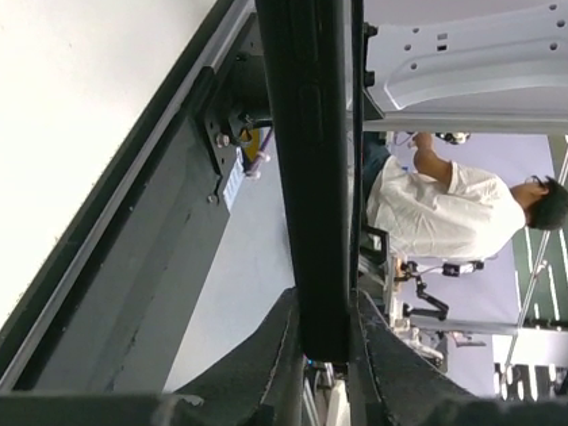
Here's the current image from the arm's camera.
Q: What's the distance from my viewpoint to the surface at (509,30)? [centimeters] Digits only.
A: 40.7
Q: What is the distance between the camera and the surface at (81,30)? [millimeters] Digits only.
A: 317
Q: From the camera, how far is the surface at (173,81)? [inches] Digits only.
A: 16.8
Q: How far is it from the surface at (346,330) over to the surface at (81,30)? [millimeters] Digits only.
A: 268
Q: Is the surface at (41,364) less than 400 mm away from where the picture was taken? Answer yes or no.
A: yes
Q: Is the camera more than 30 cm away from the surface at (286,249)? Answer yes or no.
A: yes
